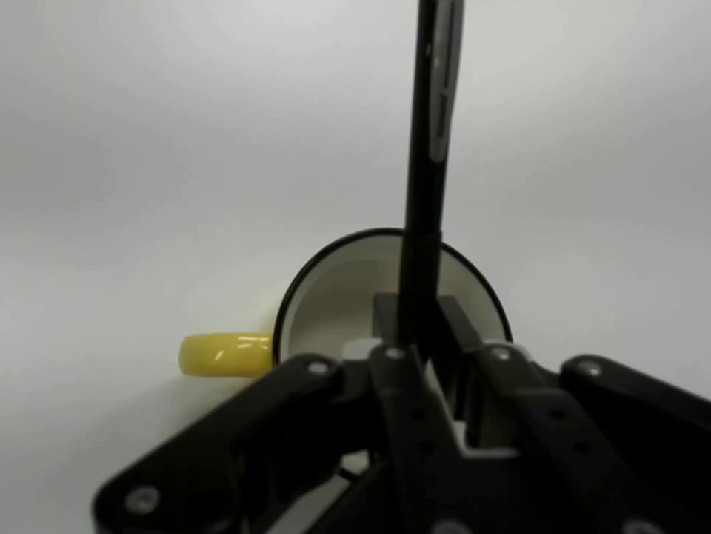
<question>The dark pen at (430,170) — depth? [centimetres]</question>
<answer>~14.1 cm</answer>
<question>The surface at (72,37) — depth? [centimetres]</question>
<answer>~26.4 cm</answer>
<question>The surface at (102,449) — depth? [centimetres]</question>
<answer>~23.6 cm</answer>
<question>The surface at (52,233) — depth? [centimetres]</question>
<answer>~24.5 cm</answer>
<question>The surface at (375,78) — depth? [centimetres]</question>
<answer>~31.5 cm</answer>
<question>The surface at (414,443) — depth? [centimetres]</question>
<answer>~9.1 cm</answer>
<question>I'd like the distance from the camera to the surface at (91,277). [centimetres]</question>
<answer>~24.7 cm</answer>
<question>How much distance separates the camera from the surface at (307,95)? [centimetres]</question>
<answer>~29.9 cm</answer>
